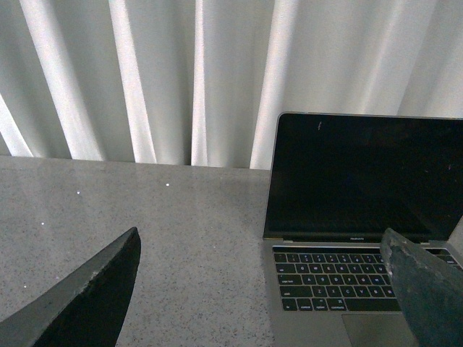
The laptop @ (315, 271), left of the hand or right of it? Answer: right
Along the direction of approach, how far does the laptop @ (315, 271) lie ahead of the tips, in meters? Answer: 0.201
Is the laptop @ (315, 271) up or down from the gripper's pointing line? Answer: down
